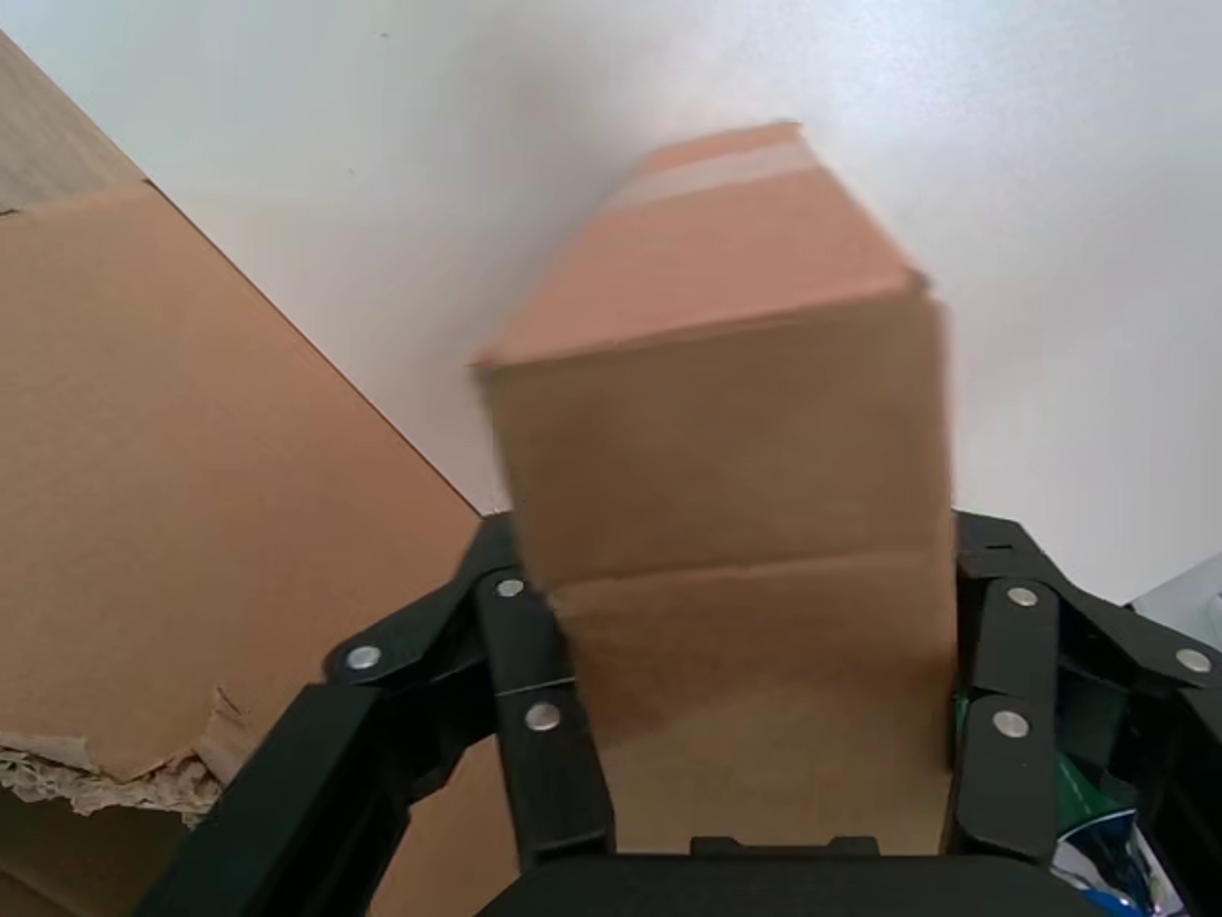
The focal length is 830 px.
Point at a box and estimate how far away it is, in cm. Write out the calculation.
Pixel: (806, 572)
Endpoints: (515, 504), (948, 483)
Span in the image = sqrt((948 - 515)**2 + (504 - 483)**2) = 434 px
Real span ~ 5.4 cm
Distance from the camera = focal length * real span / span in the image = 830 * 5.4 / 434 = 10.3 cm
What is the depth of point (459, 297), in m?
0.341
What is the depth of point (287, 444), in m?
0.297
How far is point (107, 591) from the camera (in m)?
0.203
